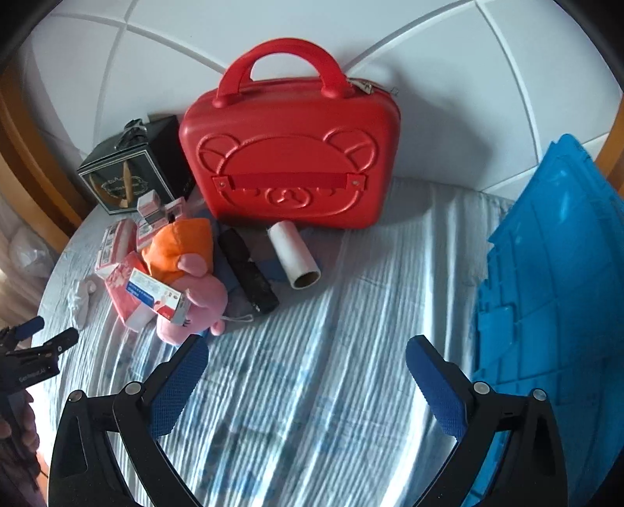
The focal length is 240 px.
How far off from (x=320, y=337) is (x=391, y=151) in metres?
0.258

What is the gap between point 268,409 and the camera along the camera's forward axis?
0.275m

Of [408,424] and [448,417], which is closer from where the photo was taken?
[448,417]

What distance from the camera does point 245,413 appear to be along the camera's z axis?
0.894 ft

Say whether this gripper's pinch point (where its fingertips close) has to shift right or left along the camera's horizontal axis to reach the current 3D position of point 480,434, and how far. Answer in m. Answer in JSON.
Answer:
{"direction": "right", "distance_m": 0.047}

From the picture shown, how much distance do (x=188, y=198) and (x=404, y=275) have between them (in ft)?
1.523

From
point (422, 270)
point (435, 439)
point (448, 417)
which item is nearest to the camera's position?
point (448, 417)

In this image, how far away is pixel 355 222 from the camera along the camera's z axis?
0.362m

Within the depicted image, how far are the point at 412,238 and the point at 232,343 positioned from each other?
33.8 cm

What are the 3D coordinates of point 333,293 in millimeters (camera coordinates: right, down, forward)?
(36, 41, 351)

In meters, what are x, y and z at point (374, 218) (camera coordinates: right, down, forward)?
(0.101, -0.071, 0.353)

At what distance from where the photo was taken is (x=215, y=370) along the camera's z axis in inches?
11.89

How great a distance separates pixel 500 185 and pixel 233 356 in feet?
2.155

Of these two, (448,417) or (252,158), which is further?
(252,158)

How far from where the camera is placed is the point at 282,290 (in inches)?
14.11

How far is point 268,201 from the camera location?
0.334 m

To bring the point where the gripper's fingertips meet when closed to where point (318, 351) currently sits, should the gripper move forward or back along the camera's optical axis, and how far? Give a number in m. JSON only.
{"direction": "forward", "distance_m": 0.182}

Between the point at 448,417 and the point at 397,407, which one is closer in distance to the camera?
the point at 448,417

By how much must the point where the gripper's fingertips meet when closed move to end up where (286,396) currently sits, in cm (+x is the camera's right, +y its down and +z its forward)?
(-3.1, 13.5, 15.5)

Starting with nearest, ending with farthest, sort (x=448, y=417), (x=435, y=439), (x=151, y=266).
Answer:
(x=448, y=417) → (x=435, y=439) → (x=151, y=266)

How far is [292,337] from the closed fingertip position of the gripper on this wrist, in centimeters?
20.6

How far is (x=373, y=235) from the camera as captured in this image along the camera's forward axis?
15.62 inches

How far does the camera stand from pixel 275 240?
1.150ft

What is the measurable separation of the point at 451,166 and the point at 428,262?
0.781ft

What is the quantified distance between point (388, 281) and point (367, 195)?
13.4cm

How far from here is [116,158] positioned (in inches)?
12.59

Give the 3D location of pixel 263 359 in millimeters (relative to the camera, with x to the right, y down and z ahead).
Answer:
(-63, 129, 310)
